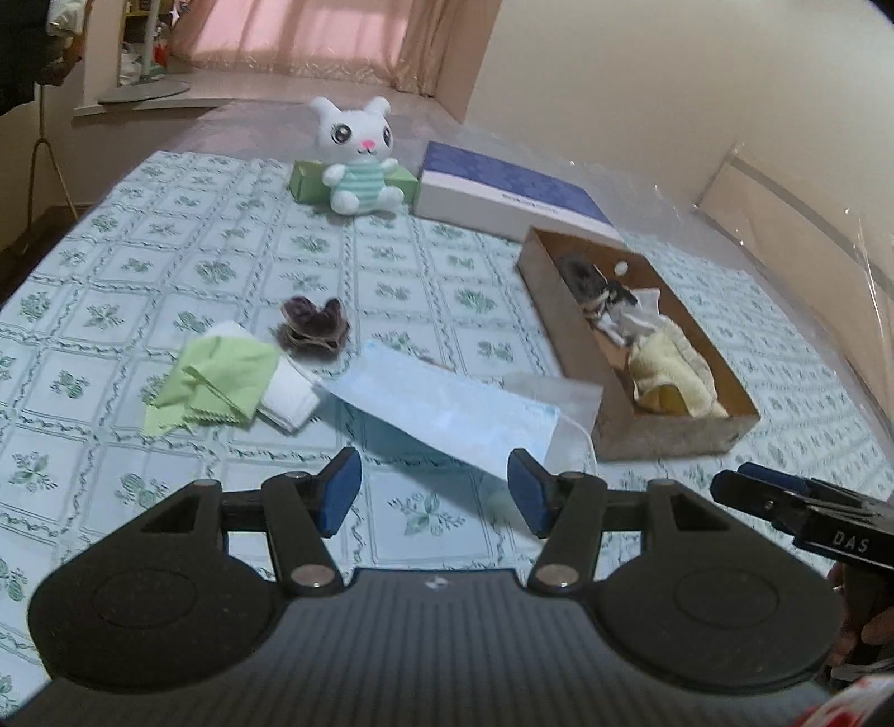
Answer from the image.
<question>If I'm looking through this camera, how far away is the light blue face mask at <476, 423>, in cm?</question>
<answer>31.1 centimetres from the camera.</answer>
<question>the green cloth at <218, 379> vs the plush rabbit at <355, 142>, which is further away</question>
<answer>The plush rabbit is more distant.</answer>
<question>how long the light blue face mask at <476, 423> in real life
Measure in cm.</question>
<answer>Approximately 17.2 centimetres.</answer>
